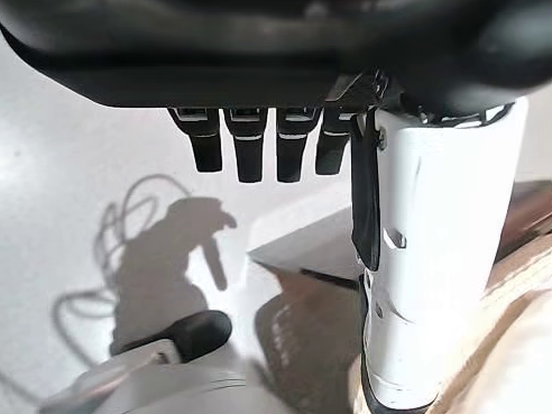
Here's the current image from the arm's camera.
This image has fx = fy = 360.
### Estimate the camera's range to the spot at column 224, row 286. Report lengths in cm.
58.2 cm

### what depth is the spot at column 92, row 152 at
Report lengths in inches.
22.3 in

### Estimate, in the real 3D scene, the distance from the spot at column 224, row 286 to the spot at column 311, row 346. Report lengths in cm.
17.3 cm

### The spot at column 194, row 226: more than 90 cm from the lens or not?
No

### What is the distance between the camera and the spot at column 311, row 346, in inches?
23.6 in

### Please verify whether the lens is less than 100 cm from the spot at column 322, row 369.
Yes

